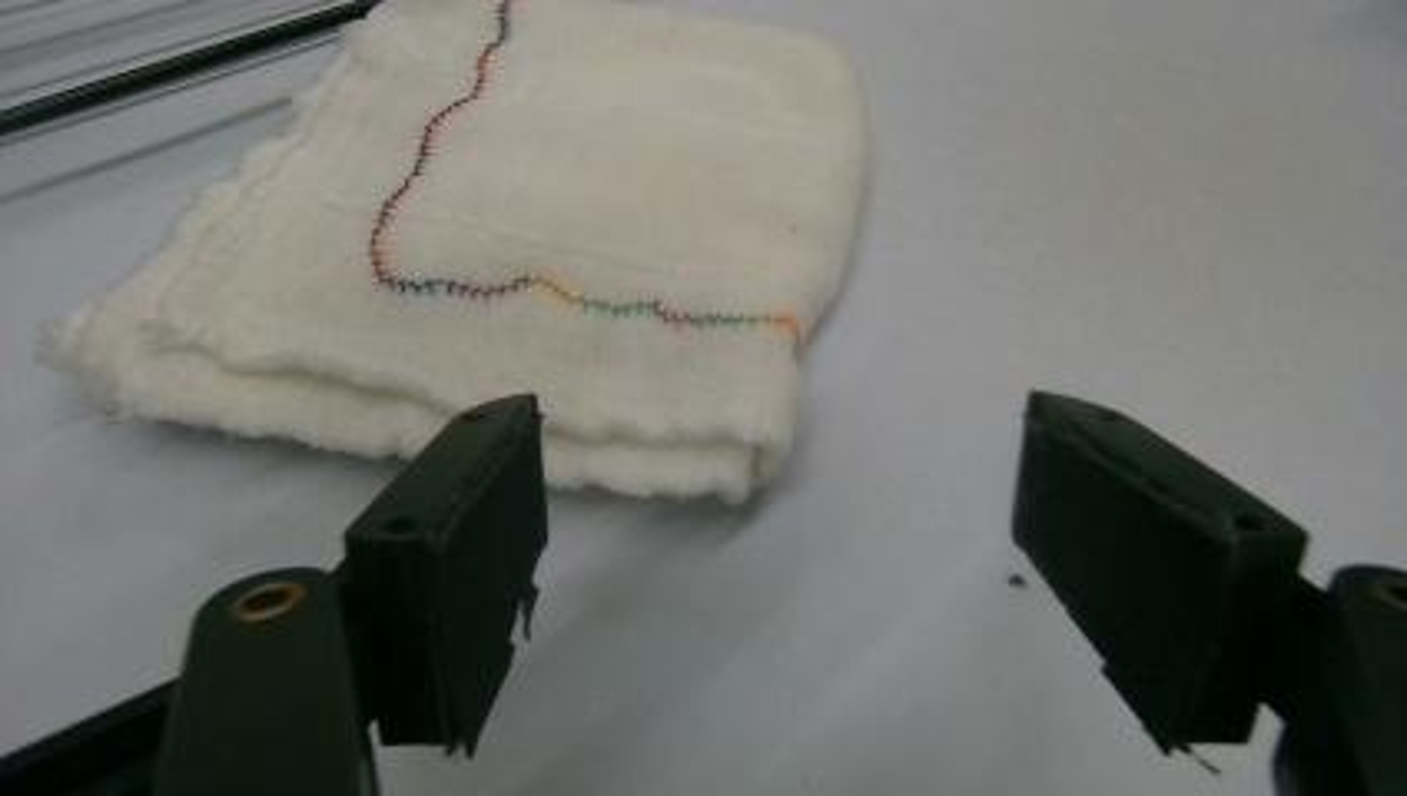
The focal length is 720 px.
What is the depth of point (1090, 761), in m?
0.120
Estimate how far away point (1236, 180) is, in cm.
21.3
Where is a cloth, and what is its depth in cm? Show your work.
Location: (549, 250)
Edges: (213, 185), (839, 284)
Size in the image = √((839 − 213)² + (284 − 185)²) = 634 px
True size ≈ 13.8 cm
Depth = focal length × true size / size in the image = 720 × 13.8 / 634 = 15.7 cm
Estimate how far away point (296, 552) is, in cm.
12.5
